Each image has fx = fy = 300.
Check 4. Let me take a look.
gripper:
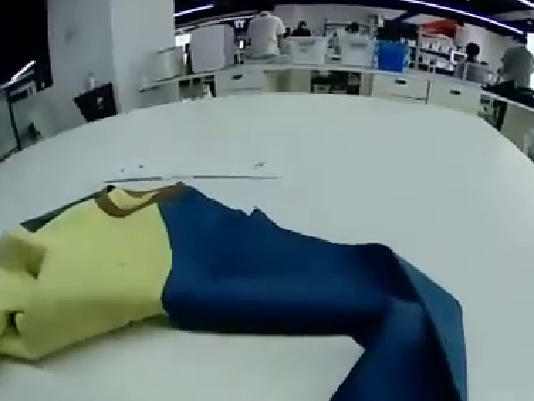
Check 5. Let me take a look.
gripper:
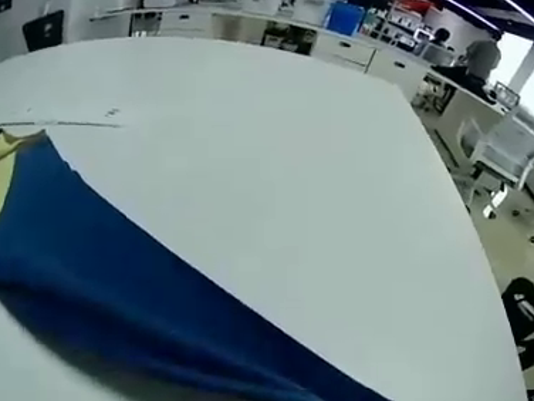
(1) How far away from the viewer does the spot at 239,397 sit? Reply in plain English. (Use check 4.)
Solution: It's about 135 mm away.
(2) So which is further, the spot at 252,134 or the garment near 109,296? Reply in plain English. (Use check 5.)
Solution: The more distant is the spot at 252,134.
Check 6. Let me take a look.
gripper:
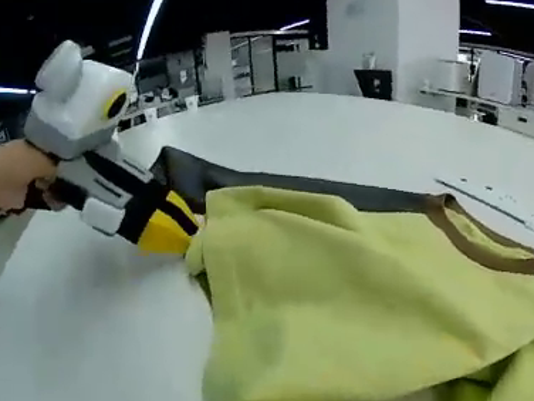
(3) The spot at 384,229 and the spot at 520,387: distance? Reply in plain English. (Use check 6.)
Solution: About 160 mm.
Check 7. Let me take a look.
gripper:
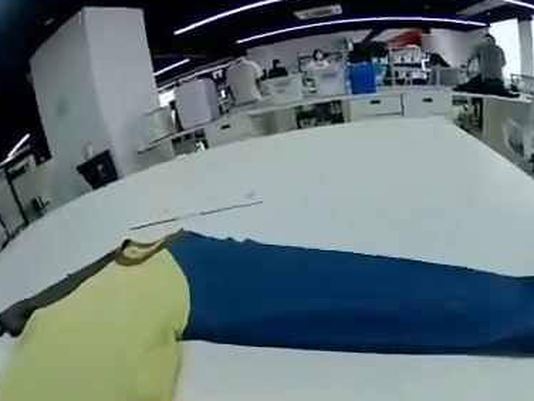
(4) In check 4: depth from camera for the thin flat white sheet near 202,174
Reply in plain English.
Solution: The camera is 396 mm from the thin flat white sheet near 202,174.
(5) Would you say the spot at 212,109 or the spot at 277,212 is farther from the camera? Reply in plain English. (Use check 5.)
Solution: Probably the spot at 212,109.
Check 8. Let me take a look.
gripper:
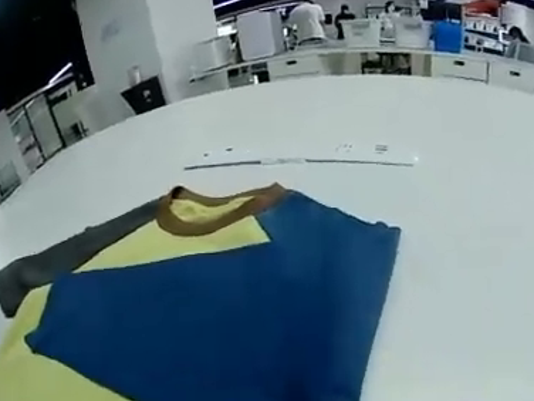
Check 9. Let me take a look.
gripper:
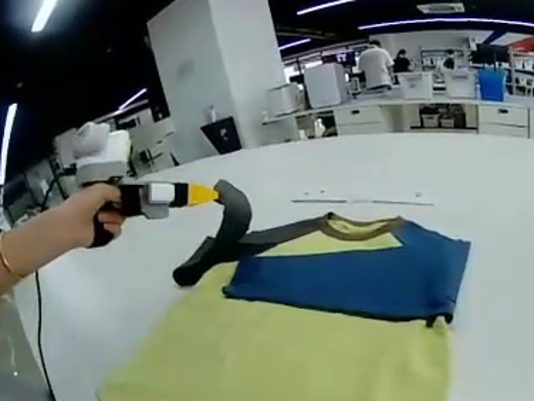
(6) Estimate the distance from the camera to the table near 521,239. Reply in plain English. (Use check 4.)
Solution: That's 225 mm.
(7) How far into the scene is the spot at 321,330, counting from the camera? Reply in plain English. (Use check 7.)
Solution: Roughly 208 mm.
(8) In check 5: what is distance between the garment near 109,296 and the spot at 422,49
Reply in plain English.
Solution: roughly 4417 mm
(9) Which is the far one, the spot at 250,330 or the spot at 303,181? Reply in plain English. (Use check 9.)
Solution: The more distant is the spot at 303,181.
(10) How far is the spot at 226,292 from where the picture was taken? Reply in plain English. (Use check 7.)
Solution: 282 mm from the camera.
